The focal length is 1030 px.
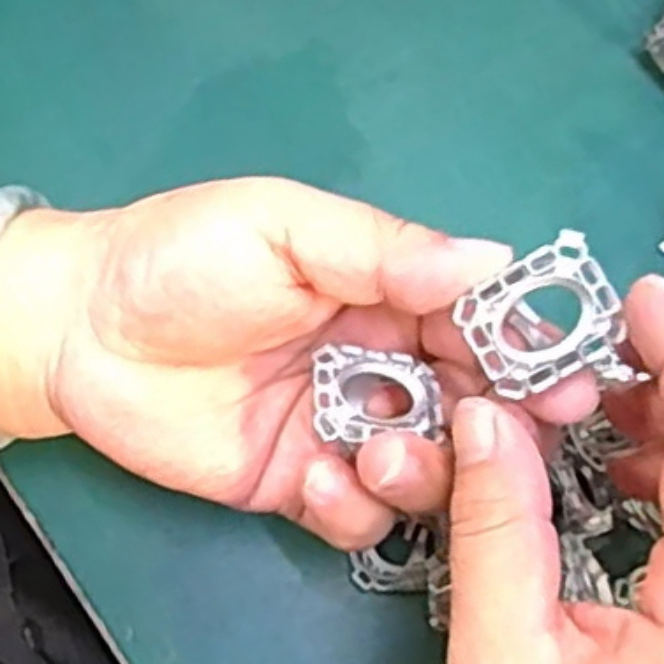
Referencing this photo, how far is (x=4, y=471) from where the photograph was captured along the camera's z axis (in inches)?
11.30

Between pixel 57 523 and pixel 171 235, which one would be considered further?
pixel 57 523

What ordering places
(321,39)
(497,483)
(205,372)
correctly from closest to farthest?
(497,483), (205,372), (321,39)

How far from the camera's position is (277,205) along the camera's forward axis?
0.224 meters

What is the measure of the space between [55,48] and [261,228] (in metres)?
0.146

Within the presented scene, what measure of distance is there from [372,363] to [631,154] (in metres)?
0.139

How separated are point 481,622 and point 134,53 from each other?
0.703 ft

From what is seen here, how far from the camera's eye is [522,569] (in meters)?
0.204

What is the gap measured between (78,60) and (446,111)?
0.391 ft

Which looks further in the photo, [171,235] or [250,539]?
[250,539]

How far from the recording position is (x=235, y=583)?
0.285 metres

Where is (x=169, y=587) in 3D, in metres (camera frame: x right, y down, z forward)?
(-0.046, 0.071, 0.283)

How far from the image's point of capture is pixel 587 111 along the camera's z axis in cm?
33.4

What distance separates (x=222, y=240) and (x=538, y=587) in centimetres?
9.7

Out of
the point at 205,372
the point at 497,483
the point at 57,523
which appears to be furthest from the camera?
the point at 57,523

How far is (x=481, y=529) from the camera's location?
0.683ft

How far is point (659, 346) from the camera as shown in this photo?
20.3 cm

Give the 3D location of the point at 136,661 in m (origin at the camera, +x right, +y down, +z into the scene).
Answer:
(-0.054, 0.090, 0.276)

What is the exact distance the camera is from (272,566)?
0.287m

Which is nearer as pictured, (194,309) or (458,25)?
(194,309)

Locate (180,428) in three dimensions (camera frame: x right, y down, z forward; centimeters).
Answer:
(-3.6, 2.3, 23.8)

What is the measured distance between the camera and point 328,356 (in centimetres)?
23.9

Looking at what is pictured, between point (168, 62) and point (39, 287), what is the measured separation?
0.400 feet
